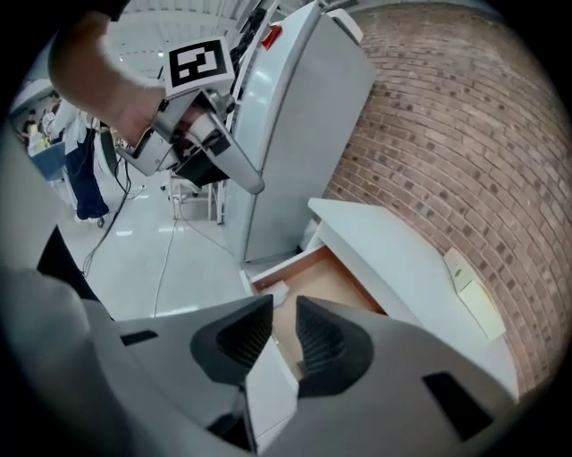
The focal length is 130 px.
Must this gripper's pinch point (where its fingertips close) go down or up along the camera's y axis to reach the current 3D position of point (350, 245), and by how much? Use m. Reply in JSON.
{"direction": "up", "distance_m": 0.025}

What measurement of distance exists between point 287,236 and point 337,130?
0.786 m

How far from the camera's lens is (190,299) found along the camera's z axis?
0.658 metres

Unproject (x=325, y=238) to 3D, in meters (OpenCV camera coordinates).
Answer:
(0.098, 0.026, 0.340)

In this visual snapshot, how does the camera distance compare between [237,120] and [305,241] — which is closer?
[237,120]

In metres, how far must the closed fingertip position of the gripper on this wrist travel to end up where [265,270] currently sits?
0.954

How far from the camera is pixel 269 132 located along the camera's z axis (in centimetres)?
48.6

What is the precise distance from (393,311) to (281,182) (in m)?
0.680

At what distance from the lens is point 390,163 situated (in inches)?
23.37

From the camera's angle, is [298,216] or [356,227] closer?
[356,227]

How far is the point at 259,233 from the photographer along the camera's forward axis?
861 millimetres

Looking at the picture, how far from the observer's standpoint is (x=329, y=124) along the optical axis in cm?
57.9

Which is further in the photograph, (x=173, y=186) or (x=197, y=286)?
(x=173, y=186)

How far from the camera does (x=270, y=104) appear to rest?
40.8 cm

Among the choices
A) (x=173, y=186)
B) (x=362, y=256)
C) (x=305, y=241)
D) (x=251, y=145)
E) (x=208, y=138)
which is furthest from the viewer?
(x=173, y=186)

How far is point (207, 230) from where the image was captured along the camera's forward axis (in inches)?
44.80

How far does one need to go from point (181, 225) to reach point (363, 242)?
4.640 ft

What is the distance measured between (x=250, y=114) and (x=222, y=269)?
98.1 cm

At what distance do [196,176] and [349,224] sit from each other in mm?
293

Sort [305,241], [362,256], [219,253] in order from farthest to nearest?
[305,241], [219,253], [362,256]

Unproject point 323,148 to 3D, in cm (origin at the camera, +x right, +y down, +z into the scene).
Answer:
(20.0, -44.5, 67.0)

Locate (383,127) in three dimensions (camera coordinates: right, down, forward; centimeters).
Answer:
(55.7, -59.0, 57.1)

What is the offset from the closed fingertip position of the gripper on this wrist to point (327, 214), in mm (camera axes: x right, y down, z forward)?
(90, -82, 168)

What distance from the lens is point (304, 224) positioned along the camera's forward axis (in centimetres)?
106.3

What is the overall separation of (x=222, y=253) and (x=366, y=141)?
1286mm

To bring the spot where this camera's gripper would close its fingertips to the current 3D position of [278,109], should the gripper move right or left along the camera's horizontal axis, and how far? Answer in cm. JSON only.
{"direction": "left", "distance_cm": 3.1}

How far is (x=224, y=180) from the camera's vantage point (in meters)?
1.030
